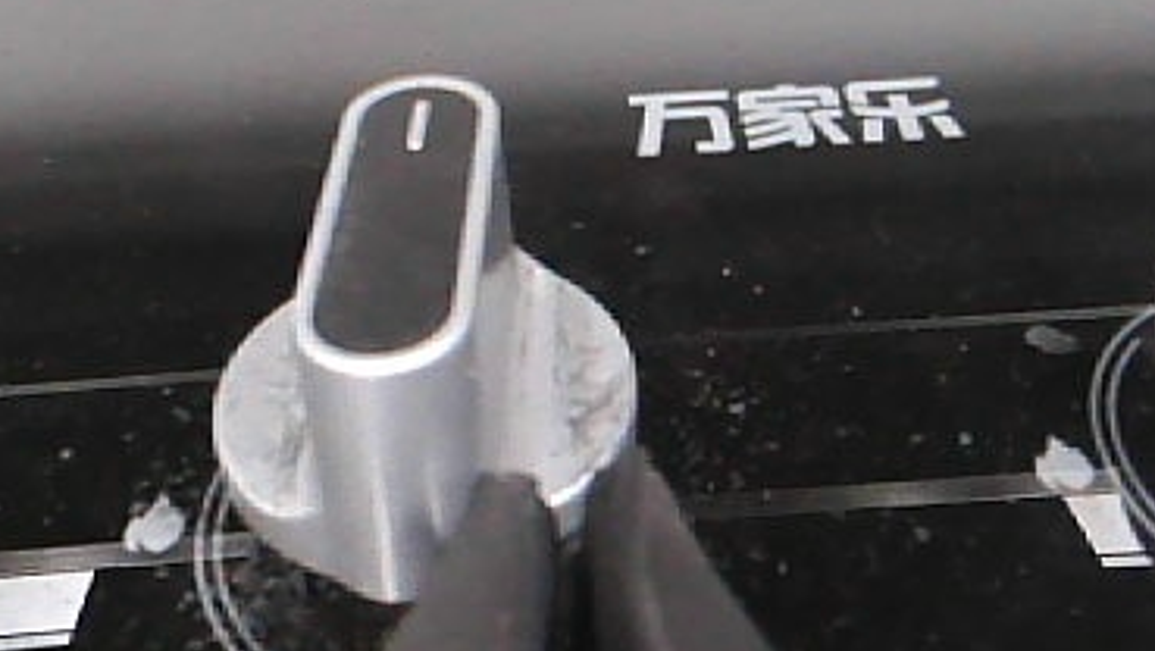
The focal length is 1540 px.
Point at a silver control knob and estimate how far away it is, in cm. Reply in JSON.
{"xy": [427, 361], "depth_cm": 12.7}
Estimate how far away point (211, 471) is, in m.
0.168
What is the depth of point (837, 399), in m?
0.172
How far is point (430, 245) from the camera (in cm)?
13.8
